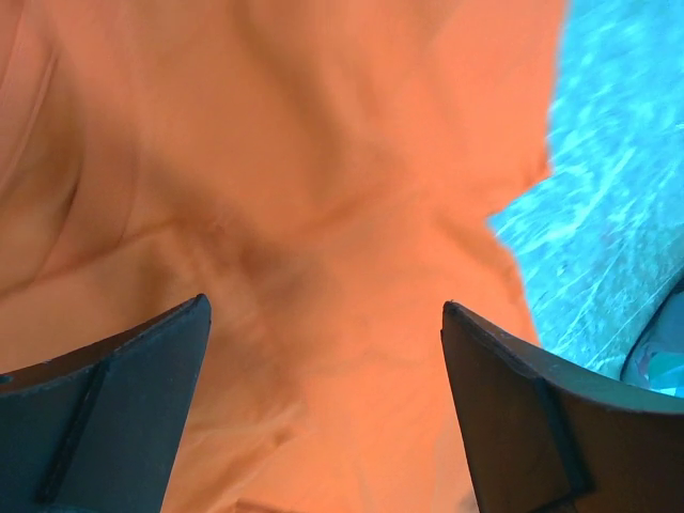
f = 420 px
### How much farther from the viewer is the surface at column 376, row 236 than the surface at column 53, row 52?
Approximately 106 mm.

### If I'm looking through this camera, how far away is the surface at column 492, row 193?
The camera is 286 mm from the surface at column 492, row 193.

### Find the distance between the surface at column 155, row 284 and the camera.
Roughly 180 mm.

### What's the camera's distance to the surface at column 360, row 490?
Roughly 330 mm from the viewpoint.

### What is the depth value of the surface at column 546, row 142?
300 mm.

